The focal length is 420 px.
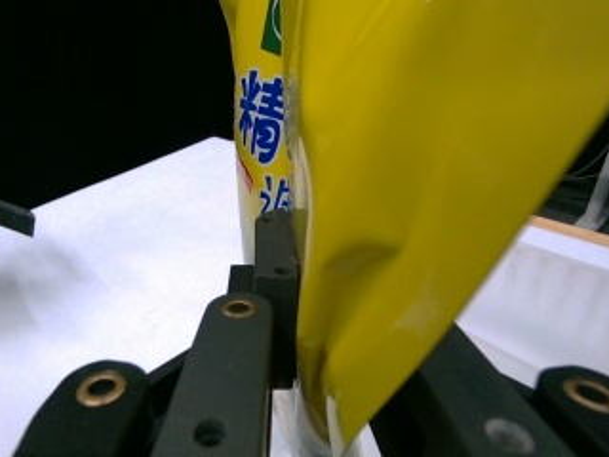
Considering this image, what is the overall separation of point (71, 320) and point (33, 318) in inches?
1.65

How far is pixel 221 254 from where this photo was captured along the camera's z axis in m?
0.444

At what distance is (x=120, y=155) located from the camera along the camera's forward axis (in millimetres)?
1081

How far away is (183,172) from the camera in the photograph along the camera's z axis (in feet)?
2.083

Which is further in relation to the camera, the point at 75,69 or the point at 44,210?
the point at 75,69

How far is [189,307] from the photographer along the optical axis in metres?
0.376

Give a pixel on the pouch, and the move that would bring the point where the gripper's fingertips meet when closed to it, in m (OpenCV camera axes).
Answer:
(436, 172), offset (0.016, -0.013, -0.065)

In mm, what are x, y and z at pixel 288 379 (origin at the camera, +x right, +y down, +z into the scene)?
(-4, 31, 86)

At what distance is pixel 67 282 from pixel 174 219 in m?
0.145

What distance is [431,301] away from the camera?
5.1cm

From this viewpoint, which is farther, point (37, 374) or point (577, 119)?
point (37, 374)

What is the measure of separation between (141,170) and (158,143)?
0.552 meters

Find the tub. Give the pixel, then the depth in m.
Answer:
[587, 307], 0.261 m

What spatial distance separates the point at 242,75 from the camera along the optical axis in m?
0.111

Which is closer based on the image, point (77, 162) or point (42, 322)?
point (42, 322)

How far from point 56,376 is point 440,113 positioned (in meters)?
0.371

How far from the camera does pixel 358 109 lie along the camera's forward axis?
0.052 meters

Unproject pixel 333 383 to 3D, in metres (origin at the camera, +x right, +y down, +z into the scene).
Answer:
(0.005, 0.025, 0.067)

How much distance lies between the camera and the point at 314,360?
72 mm
